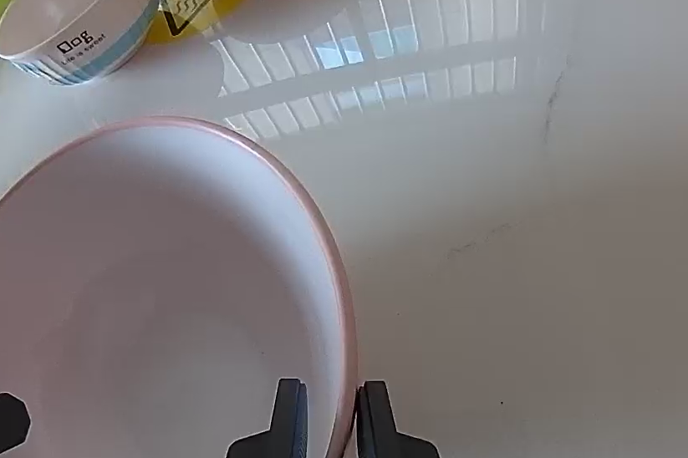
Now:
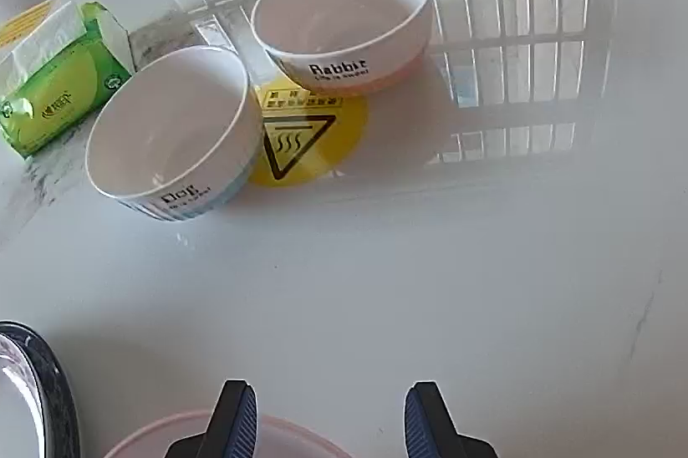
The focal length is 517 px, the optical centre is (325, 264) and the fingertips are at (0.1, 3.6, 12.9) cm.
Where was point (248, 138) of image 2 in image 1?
out of view
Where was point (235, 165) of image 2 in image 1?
[128, 16]
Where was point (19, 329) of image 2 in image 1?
out of view
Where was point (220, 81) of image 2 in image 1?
out of view
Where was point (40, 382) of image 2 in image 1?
out of view
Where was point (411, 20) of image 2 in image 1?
out of view
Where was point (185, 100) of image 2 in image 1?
out of view
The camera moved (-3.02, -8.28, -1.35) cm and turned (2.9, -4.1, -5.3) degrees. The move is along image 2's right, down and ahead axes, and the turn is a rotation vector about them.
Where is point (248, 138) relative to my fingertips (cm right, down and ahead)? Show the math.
Same point in image 1: out of view, so can't triangulate
Depth ~ 27.9 cm
Right of the camera ~ -4.3 cm
Down from the camera ~ -7.0 cm
From the fingertips = (right, down, depth) - fingertips = (-4.3, -7.0, 27.9) - (0.1, 3.6, 12.9) = (-4.4, -10.6, 15.0) cm
Between the fingers? no
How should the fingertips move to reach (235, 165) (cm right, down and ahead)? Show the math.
Same point in image 1: (128, 16)
Lens distortion: too large to triangulate
Depth ~ 27.9 cm
Right of the camera ~ -5.0 cm
Down from the camera ~ -5.5 cm
From the fingertips = (right, down, depth) - fingertips = (-5.0, -5.5, 27.9) - (0.1, 3.6, 12.9) = (-5.1, -9.1, 15.0) cm
Between the fingers? no
